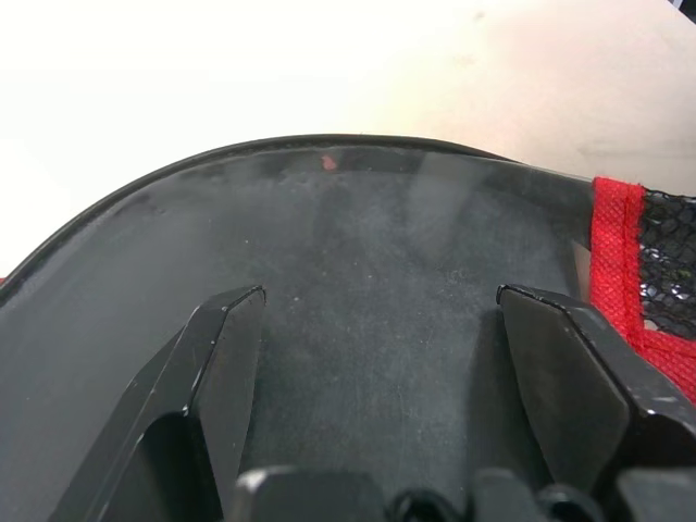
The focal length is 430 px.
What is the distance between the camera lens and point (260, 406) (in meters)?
0.097

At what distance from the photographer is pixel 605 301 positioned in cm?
10.9

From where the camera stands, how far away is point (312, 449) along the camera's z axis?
9.2 cm

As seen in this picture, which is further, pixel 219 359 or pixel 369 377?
pixel 369 377

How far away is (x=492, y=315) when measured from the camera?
0.109 m

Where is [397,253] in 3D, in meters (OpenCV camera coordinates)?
(0.014, -0.003, 0.123)

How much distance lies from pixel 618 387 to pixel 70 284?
0.422 feet

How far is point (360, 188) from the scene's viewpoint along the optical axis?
139 millimetres

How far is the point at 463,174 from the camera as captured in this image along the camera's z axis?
0.138 m

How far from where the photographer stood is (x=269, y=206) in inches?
5.37

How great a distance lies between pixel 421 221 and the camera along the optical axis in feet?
0.424

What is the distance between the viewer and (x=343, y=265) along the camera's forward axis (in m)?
0.120

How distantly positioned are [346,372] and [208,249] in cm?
5.6

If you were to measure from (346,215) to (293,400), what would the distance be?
0.059 m

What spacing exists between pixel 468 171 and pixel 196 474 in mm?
115

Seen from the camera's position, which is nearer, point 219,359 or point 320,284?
point 219,359

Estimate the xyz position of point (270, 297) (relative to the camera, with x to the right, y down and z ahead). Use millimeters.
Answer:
(-21, 9, 116)

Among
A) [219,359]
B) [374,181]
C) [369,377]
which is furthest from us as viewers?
[374,181]

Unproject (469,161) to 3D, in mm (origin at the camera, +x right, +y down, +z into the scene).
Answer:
(39, -33, 140)

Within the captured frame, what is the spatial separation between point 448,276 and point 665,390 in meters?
0.061

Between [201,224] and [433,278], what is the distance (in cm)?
7.2

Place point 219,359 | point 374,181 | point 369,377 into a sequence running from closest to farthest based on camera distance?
1. point 219,359
2. point 369,377
3. point 374,181
